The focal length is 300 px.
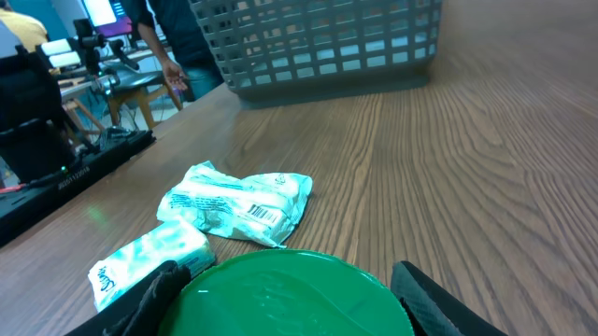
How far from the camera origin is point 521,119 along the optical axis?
1.050 feet

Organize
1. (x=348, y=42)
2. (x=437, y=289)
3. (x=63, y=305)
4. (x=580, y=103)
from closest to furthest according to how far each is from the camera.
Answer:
(x=437, y=289), (x=63, y=305), (x=580, y=103), (x=348, y=42)

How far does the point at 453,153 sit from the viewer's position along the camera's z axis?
292 mm

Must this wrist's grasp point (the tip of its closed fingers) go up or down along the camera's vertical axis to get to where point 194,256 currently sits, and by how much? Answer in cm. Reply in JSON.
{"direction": "down", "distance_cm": 2.9}

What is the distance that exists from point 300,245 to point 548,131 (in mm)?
266

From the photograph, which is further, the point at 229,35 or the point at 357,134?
the point at 229,35

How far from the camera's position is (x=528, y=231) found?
196 millimetres

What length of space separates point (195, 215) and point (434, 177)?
20.9 cm

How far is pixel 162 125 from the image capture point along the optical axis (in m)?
0.587

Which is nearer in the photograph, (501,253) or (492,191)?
(501,253)

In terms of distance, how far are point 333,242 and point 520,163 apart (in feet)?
0.585

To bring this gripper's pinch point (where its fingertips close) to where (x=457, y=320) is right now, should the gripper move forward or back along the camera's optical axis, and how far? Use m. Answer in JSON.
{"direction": "back", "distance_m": 0.035}

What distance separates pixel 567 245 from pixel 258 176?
219 millimetres

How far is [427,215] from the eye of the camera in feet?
0.748

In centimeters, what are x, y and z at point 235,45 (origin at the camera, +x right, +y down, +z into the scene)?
(-9.5, -19.0, 47.5)

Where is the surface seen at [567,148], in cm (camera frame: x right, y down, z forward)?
(23.7, -1.5, 26.2)

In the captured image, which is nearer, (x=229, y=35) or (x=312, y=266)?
(x=312, y=266)

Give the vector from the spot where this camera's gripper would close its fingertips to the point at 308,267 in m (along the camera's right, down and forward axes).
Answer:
(0.004, -0.003, 0.000)

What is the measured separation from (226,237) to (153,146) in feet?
1.025

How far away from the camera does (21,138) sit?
1.135 ft

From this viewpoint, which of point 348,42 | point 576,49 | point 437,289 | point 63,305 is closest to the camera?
point 437,289

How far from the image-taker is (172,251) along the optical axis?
211 millimetres

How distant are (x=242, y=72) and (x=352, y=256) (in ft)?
1.271

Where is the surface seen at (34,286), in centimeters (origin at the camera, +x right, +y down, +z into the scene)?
(-21.9, 10.0, 25.1)

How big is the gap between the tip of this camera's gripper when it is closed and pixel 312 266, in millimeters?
6

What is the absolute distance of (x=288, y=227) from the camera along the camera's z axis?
237 millimetres

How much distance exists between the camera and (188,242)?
0.218 meters
